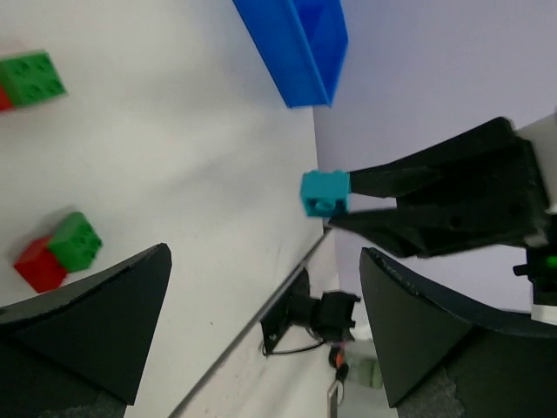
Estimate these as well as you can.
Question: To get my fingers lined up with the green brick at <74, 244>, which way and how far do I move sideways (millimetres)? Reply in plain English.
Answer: The TCP must translate sideways to align with the green brick at <74, 244>, by 156 millimeters left.

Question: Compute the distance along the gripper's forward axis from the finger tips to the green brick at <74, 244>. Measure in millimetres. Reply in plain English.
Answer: To be level with the green brick at <74, 244>, the gripper must still advance 67 millimeters.

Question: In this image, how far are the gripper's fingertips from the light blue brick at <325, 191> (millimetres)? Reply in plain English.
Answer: From the end effector fingertips to the light blue brick at <325, 191> it is 88 millimeters.

